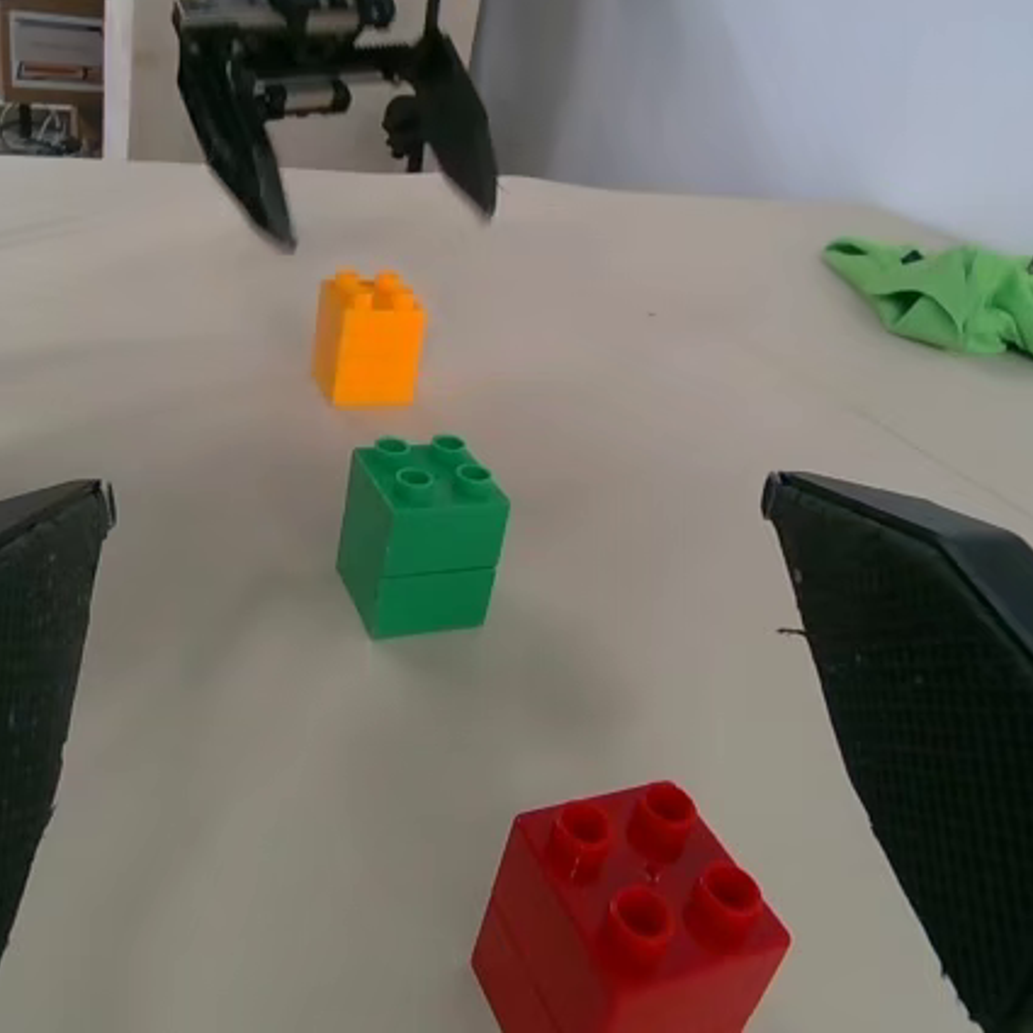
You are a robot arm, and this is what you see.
In image terms, which way, right or left, should the gripper shift to go from the red cube @ [625, 924] over to the orange-yellow cube @ [368, 317]?
Answer: left
If the red cube @ [625, 924] and the orange-yellow cube @ [368, 317] were swept leftward together in the camera's view, which of the orange-yellow cube @ [368, 317] or the red cube @ [625, 924] would be at the back, liable to be bumped from behind?
Answer: the red cube
Moving straight at a fixed speed, which of the orange-yellow cube @ [368, 317] or the red cube @ [625, 924] would take the camera more seconds to touch?
Answer: the orange-yellow cube
